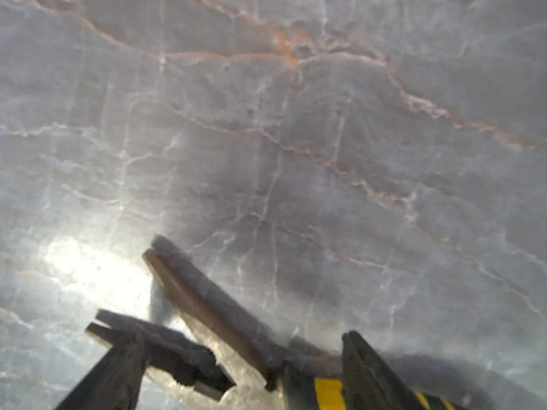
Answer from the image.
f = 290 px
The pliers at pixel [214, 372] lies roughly 2.1 centimeters from the fingertips.
